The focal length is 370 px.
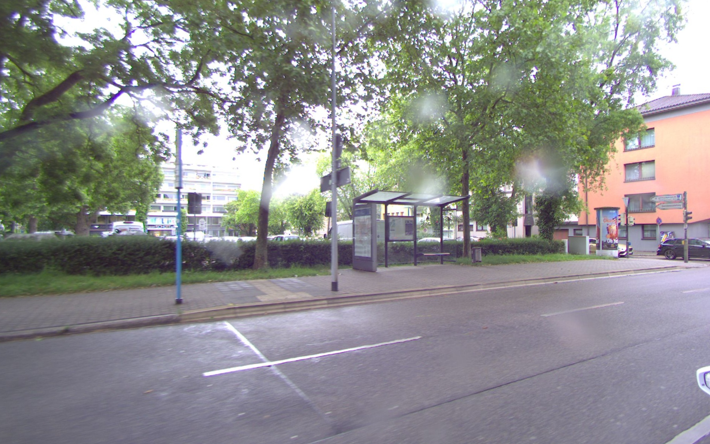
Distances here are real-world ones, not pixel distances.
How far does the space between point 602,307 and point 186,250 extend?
39.6 ft

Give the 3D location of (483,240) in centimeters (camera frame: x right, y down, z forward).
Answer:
(717, 100, 2059)

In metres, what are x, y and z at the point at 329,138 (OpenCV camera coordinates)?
(-0.64, -2.01, 9.30)

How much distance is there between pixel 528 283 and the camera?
11336 mm

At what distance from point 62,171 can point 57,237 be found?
6.21 m

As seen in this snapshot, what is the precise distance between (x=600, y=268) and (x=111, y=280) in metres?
16.4

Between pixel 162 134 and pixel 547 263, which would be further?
pixel 162 134

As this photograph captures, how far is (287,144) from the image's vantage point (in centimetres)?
1717

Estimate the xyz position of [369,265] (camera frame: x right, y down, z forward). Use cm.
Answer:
(50, 149, 1305)

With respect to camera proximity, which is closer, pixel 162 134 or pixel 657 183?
pixel 162 134

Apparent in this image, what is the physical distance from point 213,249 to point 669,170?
37.2 m

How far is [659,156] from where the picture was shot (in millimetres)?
32038

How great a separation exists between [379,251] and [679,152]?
3009cm

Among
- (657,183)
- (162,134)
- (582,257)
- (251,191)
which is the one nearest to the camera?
(582,257)

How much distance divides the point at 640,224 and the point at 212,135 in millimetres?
36952

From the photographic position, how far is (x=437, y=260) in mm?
16019

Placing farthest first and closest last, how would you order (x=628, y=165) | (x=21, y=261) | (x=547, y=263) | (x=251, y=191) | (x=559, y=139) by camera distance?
(x=251, y=191), (x=628, y=165), (x=547, y=263), (x=559, y=139), (x=21, y=261)

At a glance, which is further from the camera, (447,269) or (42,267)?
(447,269)

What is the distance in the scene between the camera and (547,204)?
915 inches

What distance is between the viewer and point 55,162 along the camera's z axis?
611 inches

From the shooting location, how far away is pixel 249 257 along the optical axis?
13790 millimetres

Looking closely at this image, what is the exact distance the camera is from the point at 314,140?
14664 mm

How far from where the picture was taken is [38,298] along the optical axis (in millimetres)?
7756
